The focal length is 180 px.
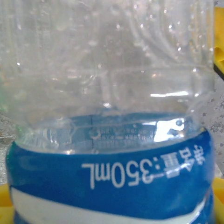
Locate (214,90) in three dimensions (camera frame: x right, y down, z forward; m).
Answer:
(0.327, -0.068, 0.581)

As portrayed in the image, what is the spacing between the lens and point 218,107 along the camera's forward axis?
23.25 inches

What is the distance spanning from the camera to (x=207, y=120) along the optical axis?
620 mm

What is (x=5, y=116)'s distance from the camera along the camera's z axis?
217 millimetres

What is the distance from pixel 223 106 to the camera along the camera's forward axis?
58.0cm

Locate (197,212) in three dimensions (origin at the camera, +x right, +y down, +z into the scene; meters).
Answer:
(0.026, 0.030, 0.054)

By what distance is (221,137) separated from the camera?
23.59 inches

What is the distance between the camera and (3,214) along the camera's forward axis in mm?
58

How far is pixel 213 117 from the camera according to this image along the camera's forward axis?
0.605 metres

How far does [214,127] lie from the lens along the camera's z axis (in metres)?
0.608

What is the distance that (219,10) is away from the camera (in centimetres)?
13.3
